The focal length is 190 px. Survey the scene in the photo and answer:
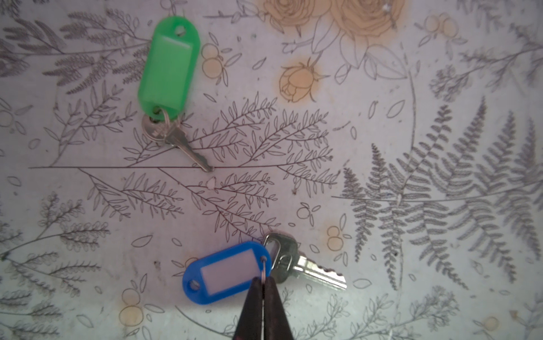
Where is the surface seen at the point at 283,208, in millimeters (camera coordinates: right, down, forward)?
(11, 15, 104)

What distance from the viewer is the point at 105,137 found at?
3.85 inches

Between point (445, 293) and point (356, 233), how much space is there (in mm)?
64

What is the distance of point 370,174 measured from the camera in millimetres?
105

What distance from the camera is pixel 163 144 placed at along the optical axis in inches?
3.90

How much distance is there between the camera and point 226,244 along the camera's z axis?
0.339ft

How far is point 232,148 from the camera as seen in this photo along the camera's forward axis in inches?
3.98

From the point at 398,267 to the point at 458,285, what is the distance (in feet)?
0.126

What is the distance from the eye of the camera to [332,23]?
0.328ft

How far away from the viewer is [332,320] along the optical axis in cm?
10.8

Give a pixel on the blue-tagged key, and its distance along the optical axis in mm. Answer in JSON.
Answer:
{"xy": [226, 272], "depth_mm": 101}

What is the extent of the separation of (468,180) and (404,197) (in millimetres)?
38

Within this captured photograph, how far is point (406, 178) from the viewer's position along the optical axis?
10.6 centimetres

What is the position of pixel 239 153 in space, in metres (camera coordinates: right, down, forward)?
(-0.013, -0.012, 0.101)

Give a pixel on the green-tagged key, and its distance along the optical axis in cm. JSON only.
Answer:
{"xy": [169, 67], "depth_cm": 9.5}

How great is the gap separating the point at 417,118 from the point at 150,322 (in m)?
0.180
